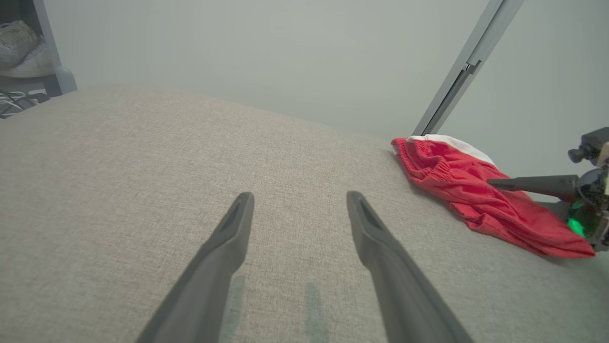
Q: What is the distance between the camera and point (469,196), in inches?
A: 9.3 in
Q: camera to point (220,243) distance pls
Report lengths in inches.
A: 2.9 in
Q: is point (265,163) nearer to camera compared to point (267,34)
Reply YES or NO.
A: YES
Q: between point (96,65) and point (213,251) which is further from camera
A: point (96,65)
